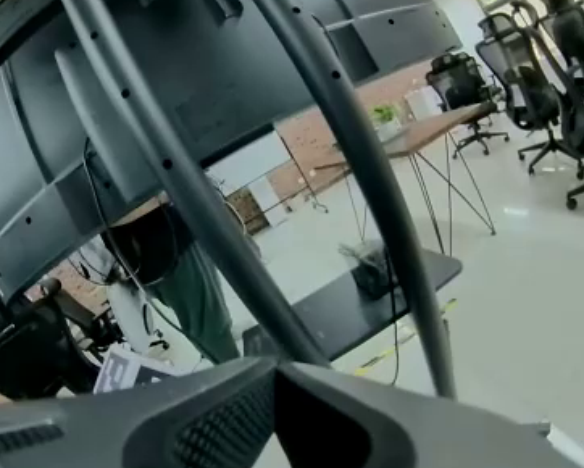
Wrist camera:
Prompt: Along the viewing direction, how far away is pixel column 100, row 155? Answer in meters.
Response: 0.30 m.

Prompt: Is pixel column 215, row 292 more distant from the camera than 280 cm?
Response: No.

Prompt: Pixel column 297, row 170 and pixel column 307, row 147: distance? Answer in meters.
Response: 0.48 m.

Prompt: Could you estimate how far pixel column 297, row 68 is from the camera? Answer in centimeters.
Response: 27 cm.

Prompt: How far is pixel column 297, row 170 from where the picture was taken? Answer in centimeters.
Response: 383 cm.

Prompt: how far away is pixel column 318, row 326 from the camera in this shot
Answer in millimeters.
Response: 484 mm.

